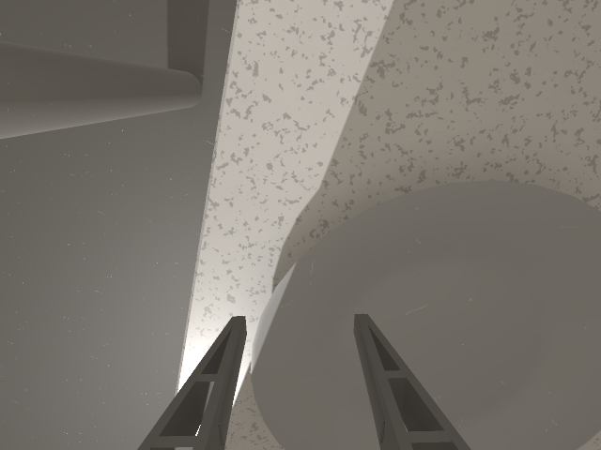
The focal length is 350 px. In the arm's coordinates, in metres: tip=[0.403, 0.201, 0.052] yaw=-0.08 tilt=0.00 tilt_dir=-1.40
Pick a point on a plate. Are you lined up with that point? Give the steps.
Plate: pixel (451, 313)
Where the gripper would land: (298, 217)
Offset right in the picture ≈ 0.098 m
Offset up in the picture ≈ -0.067 m
Picture right, in the arm's axes = (cos(yaw), sin(yaw)) = (cos(-0.08), sin(-0.08)) = (0.997, -0.080)
Picture up, in the arm's axes = (-sin(yaw), cos(yaw)) = (0.080, 0.997)
Move = offset right × picture right + offset up × picture up = 0.098 × (0.997, -0.080) + (-0.067) × (0.080, 0.997) = (0.092, -0.075) m
Goal = tip + move = (0.403, 0.201) + (0.092, -0.075) = (0.495, 0.126) m
Distance to move = √(0.092² + (-0.075)²) = 0.119 m
Lined up (within 0.02 m)? 0.119 ≥ 0.02, so no
